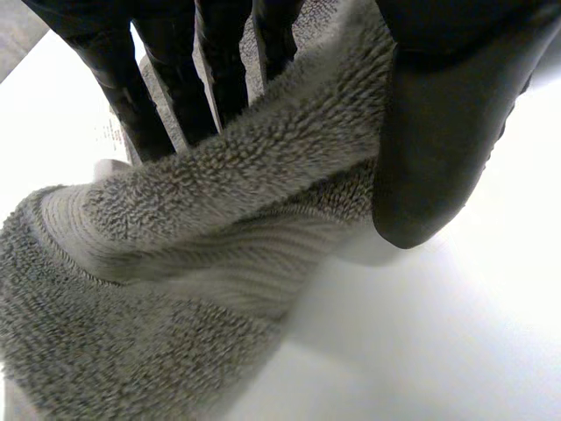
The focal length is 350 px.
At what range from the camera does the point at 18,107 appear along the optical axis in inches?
17.00

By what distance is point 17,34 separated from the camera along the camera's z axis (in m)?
0.498

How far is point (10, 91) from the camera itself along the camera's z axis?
46.8 cm

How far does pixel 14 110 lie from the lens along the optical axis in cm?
43.3

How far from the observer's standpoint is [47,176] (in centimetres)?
33.8

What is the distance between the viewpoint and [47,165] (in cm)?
34.6
